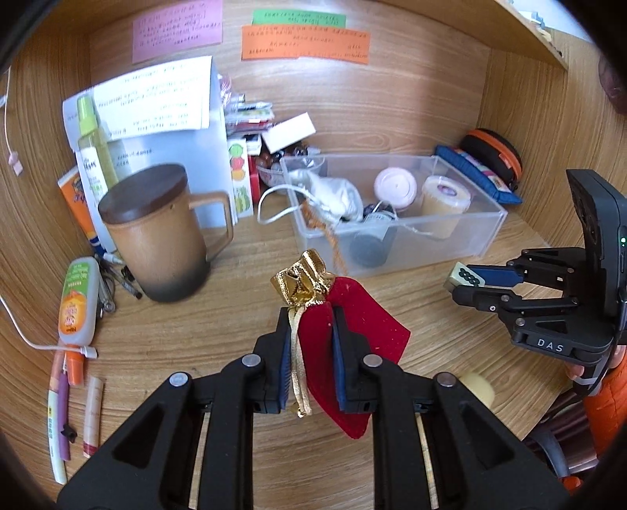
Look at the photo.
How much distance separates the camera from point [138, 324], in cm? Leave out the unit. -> 19.0
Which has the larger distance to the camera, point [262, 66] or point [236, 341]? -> point [262, 66]
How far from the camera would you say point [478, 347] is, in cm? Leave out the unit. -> 18.4
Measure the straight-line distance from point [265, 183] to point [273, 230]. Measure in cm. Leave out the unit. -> 8.9
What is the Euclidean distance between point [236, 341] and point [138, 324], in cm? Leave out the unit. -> 11.1
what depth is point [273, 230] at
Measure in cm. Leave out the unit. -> 30.3
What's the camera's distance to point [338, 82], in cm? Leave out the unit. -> 32.9
